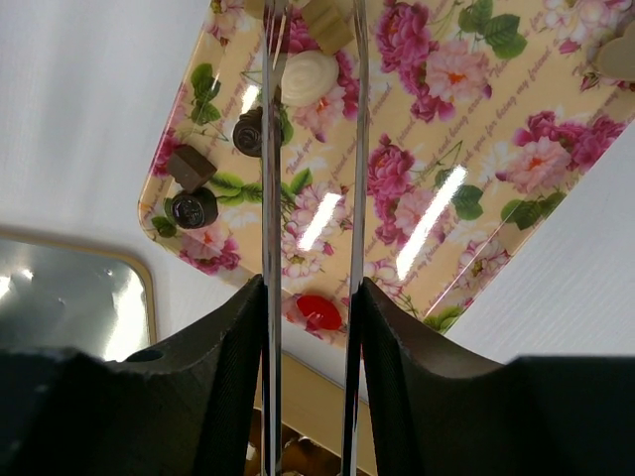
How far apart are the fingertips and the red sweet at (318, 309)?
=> 11.5 centimetres.
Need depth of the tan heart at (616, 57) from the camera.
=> 18.2 centimetres.
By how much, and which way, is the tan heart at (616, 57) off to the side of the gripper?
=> Right 14.3 centimetres.
